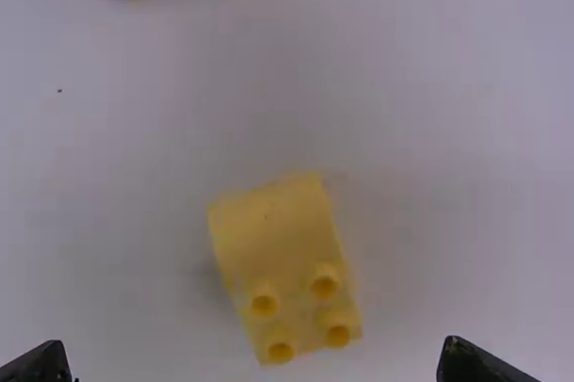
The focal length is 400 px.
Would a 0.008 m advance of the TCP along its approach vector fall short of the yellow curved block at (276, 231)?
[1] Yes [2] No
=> 1
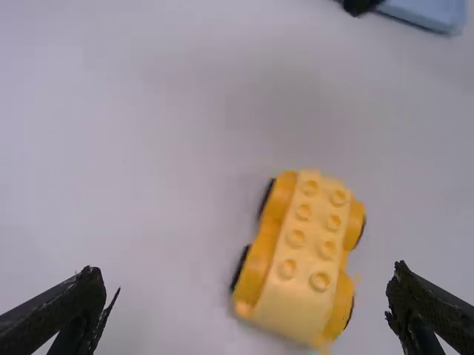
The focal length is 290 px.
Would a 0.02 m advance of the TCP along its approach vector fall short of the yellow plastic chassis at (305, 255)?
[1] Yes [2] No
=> 1
